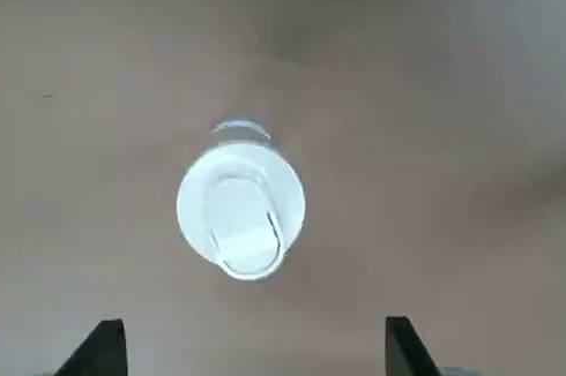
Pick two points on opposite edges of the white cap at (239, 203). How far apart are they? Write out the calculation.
True span: about 5.8 cm
Endpoints: (189, 168), (292, 241)
Apparent span = sqrt((292 - 189)^2 + (241 - 168)^2) = 126 px
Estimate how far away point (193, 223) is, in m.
0.206
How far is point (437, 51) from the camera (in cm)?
42.4
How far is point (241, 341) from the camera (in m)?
0.456
